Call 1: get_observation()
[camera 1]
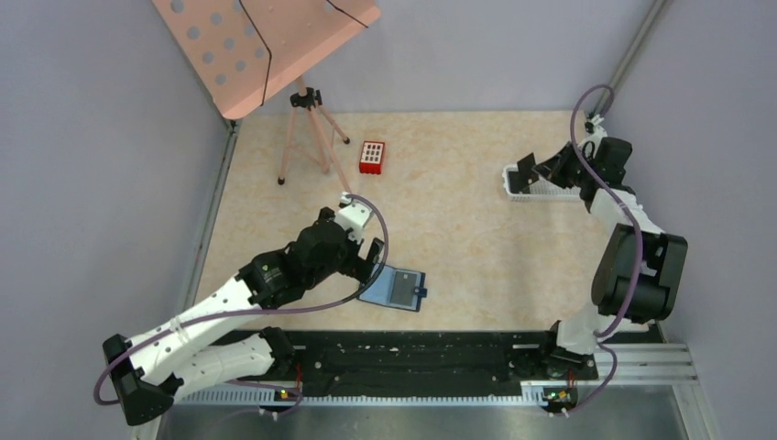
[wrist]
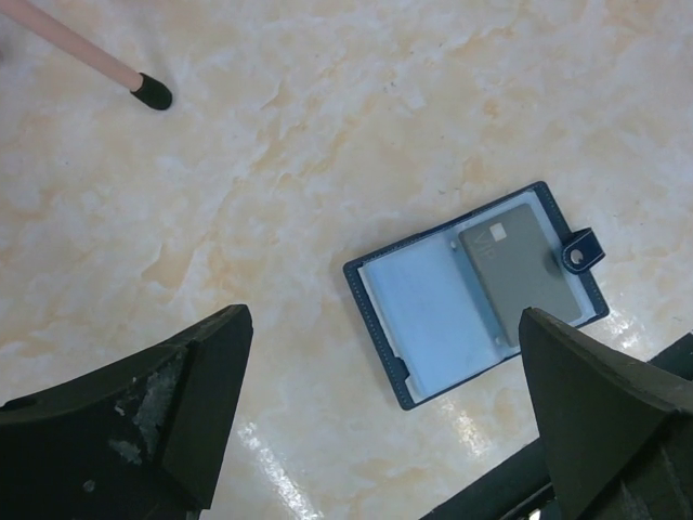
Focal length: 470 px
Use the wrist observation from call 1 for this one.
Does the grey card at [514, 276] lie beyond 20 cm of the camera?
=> Yes.
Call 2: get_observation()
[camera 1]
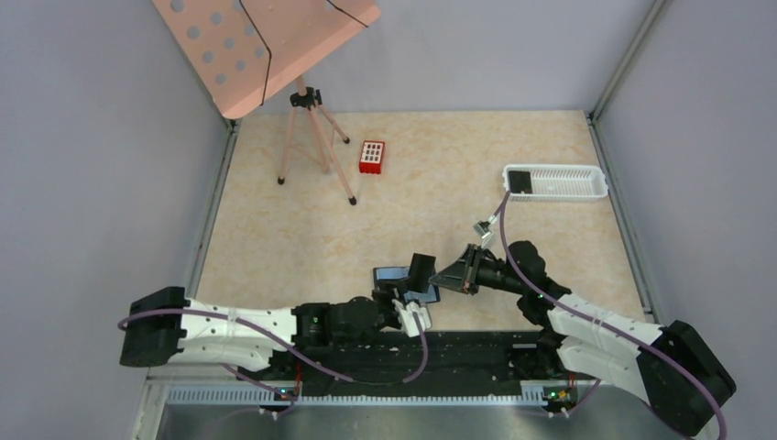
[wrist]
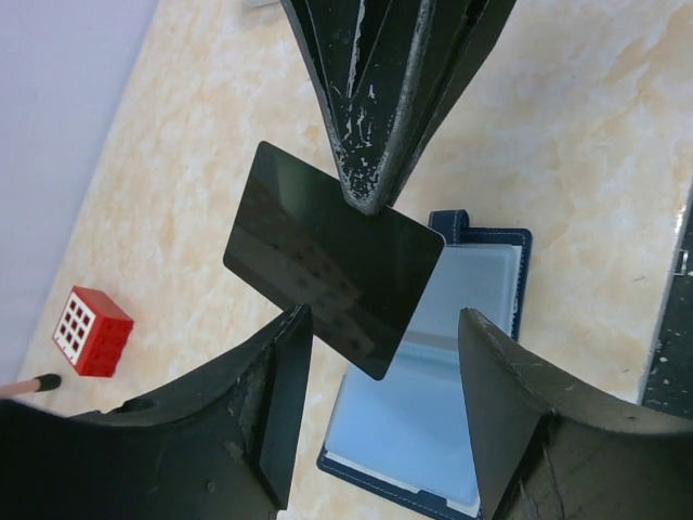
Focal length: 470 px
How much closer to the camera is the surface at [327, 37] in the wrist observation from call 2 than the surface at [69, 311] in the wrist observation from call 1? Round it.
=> 21 cm.
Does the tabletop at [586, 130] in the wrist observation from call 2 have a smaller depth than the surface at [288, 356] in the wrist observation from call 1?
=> Yes.
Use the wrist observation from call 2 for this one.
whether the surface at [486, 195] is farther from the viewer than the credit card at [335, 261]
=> Yes.
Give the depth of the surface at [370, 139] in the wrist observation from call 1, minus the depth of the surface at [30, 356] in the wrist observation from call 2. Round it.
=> -31 cm.
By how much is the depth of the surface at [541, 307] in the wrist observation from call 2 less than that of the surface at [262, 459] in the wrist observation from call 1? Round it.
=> 9 cm.
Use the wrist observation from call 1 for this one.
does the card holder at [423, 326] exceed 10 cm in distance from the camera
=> Yes.
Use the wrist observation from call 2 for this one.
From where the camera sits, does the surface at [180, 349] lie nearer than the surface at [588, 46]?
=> No.
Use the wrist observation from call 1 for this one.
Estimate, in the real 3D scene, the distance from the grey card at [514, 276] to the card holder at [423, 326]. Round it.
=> About 7 cm.
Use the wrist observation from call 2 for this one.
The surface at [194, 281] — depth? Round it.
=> About 45 cm.
